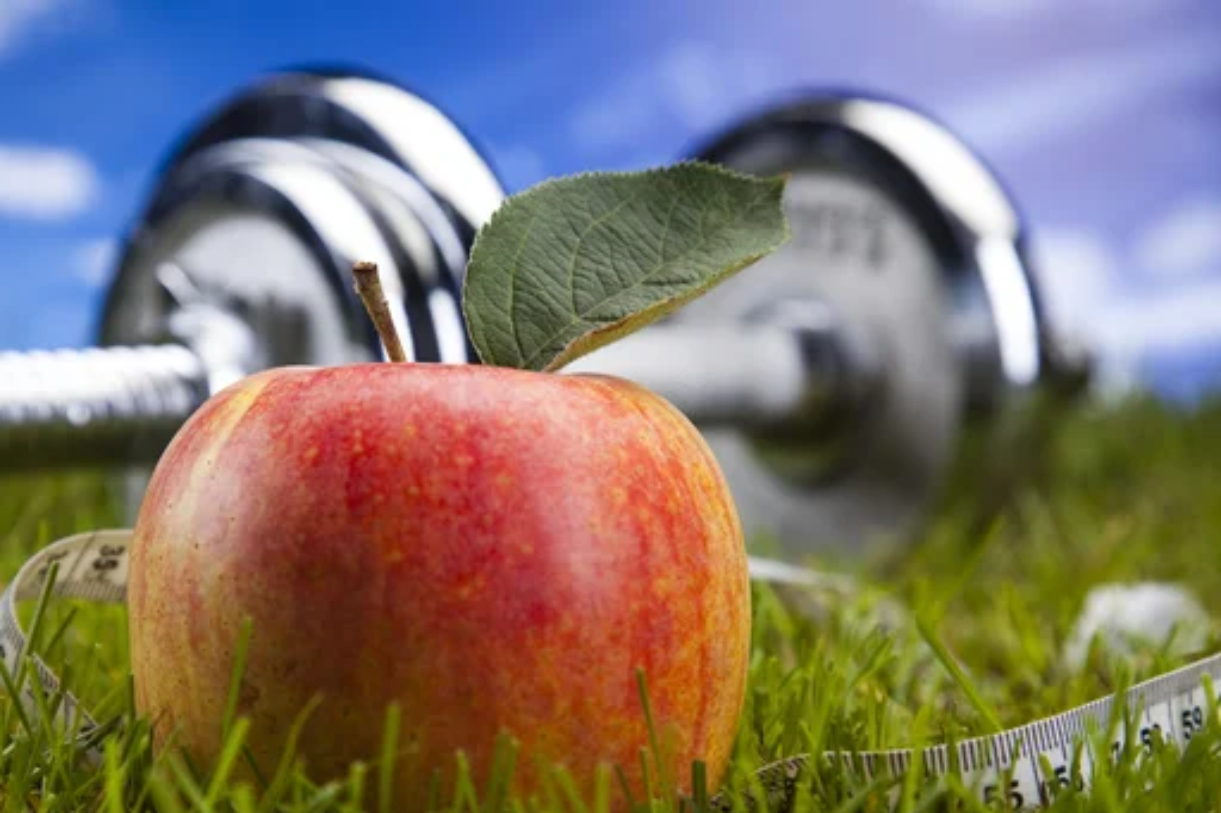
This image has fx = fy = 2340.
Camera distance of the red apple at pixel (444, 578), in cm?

Estimated at 30.0 centimeters.

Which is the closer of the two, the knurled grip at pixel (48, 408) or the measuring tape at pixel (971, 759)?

The measuring tape, by the look of it.

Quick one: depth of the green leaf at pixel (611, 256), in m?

Maybe 0.326 meters.

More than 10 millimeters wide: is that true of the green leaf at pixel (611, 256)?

Yep.

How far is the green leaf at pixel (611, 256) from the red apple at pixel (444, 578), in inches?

About 2.2 inches, straight-line.

